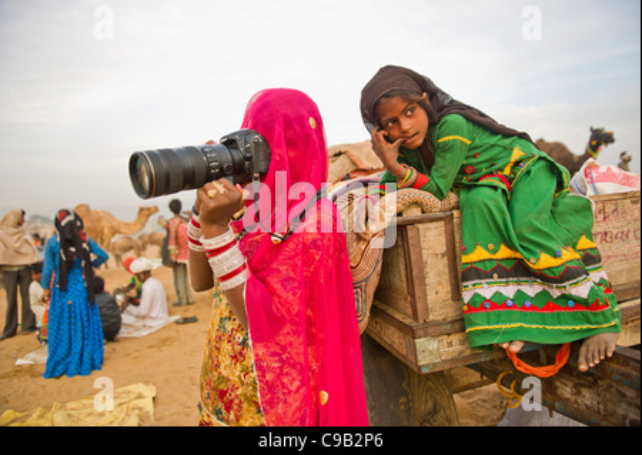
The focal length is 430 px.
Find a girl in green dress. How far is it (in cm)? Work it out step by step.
Pixel: (498, 217)
Endpoints: (384, 69), (604, 357)
Apparent size = √((604 - 384)² + (357 - 69)²) = 362 px
Actual size ≈ 89.0 cm
Distance from the camera = focal length · actual size / apparent size = 430 · 89.0 / 362 = 105.7 cm
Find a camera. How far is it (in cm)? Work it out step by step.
Pixel: (199, 164)
Endpoints: (130, 177), (268, 151)
Apparent size = √((268 - 130)² + (177 - 151)²) = 140 px
Actual size ≈ 26.2 cm
Distance from the camera = focal length · actual size / apparent size = 430 · 26.2 / 140 = 80.5 cm
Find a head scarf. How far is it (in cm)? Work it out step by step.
Pixel: (300, 277)
Endpoints: (283, 89), (314, 422)
Apparent size = √((314 - 283)² + (422 - 89)²) = 334 px
Actual size ≈ 69.0 cm
Distance from the camera = focal length · actual size / apparent size = 430 · 69.0 / 334 = 88.8 cm
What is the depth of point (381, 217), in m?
1.03
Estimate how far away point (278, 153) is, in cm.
89.0
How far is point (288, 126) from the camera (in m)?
0.91
